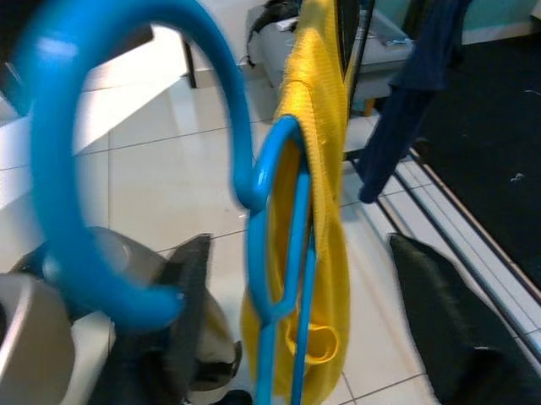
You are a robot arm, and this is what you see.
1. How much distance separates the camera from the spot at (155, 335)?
0.069 meters
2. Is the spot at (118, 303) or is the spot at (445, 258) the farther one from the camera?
the spot at (445, 258)
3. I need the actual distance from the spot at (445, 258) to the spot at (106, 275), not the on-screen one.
0.083 meters
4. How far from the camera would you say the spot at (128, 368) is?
0.066 meters
